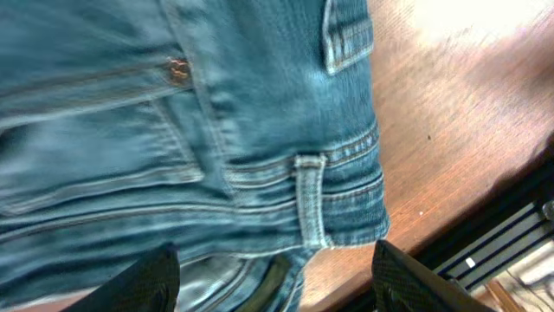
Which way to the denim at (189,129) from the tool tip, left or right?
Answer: left
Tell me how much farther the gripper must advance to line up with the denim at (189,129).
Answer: 73mm
